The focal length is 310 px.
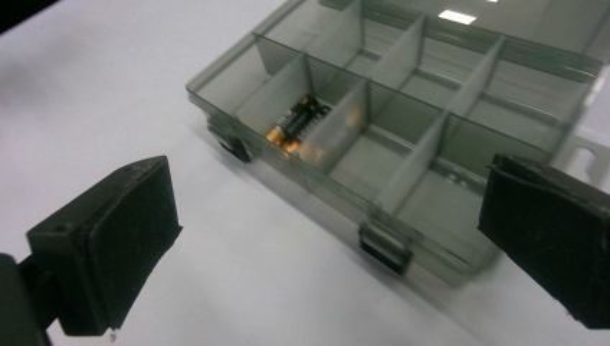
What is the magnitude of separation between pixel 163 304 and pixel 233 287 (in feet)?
0.14

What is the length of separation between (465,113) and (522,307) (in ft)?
0.35

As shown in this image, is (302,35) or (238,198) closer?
(238,198)

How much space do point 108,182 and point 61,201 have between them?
203mm

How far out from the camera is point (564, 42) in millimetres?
216

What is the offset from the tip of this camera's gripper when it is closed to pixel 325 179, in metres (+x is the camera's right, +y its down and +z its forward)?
(0.001, -0.003, 0.036)

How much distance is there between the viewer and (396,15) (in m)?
0.21

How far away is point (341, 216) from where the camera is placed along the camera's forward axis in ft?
0.59

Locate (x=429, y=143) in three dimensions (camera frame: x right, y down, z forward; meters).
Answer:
(0.062, -0.015, 0.156)

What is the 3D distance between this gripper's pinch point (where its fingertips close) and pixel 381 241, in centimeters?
4.5

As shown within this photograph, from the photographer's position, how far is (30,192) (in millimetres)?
238

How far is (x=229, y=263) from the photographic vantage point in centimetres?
17.8

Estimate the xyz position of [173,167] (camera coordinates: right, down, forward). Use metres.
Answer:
(-0.093, -0.003, 0.222)

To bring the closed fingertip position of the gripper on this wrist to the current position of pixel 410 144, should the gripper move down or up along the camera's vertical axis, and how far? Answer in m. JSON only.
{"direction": "up", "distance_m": 0.024}

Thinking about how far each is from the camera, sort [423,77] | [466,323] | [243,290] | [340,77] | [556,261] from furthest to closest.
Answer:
[423,77] → [340,77] → [243,290] → [466,323] → [556,261]

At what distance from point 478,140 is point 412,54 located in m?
0.08

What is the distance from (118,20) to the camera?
0.35m

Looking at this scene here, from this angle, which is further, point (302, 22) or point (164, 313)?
point (302, 22)

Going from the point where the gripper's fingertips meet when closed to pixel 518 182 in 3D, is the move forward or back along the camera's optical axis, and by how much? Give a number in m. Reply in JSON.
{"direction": "back", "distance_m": 0.039}

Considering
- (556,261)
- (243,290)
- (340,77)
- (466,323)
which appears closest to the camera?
(556,261)

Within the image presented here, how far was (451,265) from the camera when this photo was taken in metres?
0.12

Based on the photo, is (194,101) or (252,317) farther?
(194,101)

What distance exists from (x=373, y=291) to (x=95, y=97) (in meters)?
0.29

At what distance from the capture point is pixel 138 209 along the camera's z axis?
72 mm

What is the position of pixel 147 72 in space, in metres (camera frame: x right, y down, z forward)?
(-0.147, -0.093, 0.291)

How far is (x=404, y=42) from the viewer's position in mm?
191

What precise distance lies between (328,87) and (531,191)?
0.507 feet
